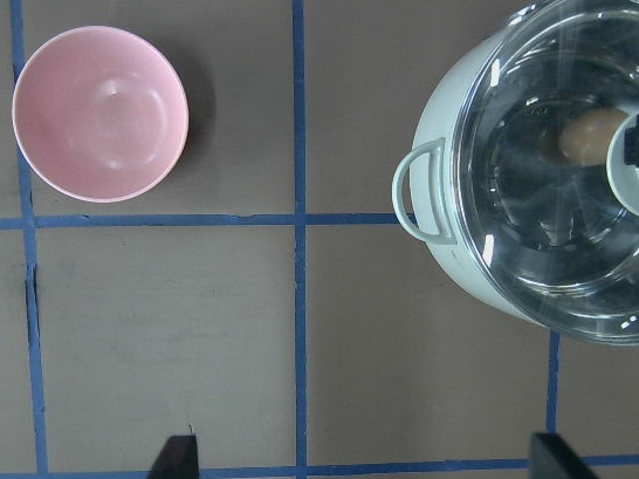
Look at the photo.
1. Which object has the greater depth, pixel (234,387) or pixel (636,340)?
pixel (234,387)
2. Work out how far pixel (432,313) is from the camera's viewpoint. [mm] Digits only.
502
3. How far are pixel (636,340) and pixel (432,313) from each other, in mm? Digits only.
169
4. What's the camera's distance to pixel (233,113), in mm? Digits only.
480
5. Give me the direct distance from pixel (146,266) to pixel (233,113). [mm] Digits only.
158
